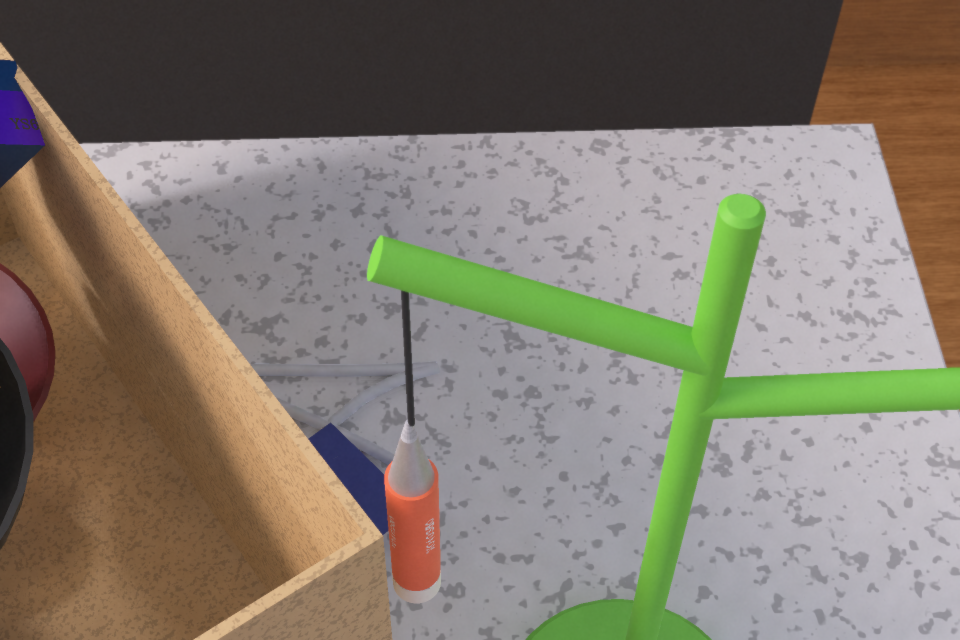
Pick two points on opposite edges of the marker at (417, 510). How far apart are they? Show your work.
True size: about 1.8 cm
Edges: (387, 512), (438, 510)
Apparent size = sqrt((438 - 387)^2 + (512 - 510)^2) = 51 px
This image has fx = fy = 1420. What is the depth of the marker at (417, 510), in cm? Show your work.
Depth = focal length * true size / apparent size = 1420 * 1.8 / 51 = 50.1 cm
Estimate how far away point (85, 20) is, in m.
0.98
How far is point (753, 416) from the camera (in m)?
0.45
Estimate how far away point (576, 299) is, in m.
0.41
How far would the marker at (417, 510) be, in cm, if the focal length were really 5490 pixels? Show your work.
Depth = focal length * true size / apparent size = 5490 * 1.8 / 51 = 193.8 cm
